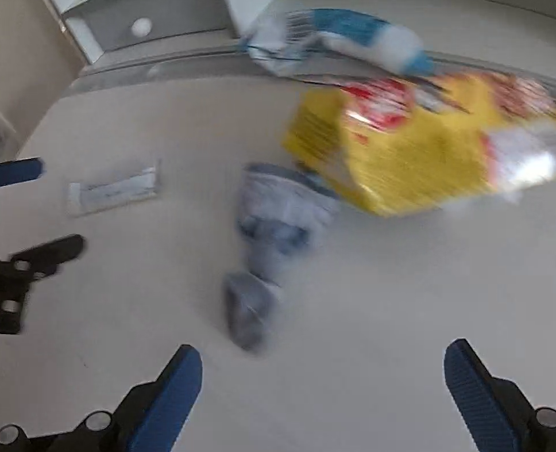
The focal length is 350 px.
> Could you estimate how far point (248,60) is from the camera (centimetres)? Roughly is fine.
31 centimetres.
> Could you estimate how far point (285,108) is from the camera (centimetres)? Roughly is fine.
26 centimetres.
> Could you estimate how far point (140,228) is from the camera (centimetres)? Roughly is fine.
24 centimetres.
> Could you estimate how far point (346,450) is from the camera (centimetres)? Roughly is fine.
14 centimetres.
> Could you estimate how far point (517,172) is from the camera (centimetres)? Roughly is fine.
14 centimetres.
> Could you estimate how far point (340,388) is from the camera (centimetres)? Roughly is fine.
15 centimetres.
